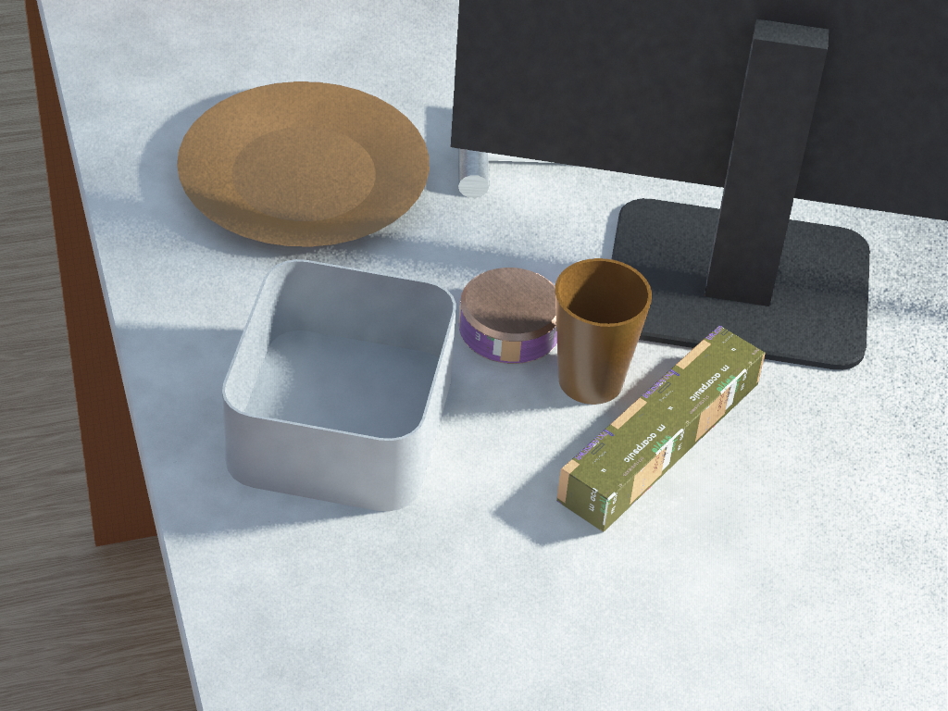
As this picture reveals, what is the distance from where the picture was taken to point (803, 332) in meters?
1.677

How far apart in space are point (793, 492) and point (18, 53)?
2125 mm

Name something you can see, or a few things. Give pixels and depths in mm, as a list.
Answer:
- bin (339,380): 1621 mm
- cup (594,345): 1562 mm

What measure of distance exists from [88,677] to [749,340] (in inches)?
45.95

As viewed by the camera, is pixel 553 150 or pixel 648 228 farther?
pixel 648 228

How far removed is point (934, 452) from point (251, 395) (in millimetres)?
545

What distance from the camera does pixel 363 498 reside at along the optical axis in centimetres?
152.7

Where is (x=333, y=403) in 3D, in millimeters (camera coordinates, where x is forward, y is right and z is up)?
(1604, -111, -38)

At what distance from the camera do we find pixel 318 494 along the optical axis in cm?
153.4

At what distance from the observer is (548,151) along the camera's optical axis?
64.97 inches

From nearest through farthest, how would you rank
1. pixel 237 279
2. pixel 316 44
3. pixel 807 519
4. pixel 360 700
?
1. pixel 360 700
2. pixel 807 519
3. pixel 237 279
4. pixel 316 44

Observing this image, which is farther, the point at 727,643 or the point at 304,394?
the point at 304,394

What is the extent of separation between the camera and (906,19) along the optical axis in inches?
59.22

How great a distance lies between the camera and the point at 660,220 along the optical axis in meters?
1.764

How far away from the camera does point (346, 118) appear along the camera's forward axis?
1.837 metres

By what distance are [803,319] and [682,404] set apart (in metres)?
0.174

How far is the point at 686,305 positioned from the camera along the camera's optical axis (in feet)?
5.551

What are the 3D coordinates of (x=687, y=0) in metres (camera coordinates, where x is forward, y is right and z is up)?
(1.523, 0.161, 0.268)
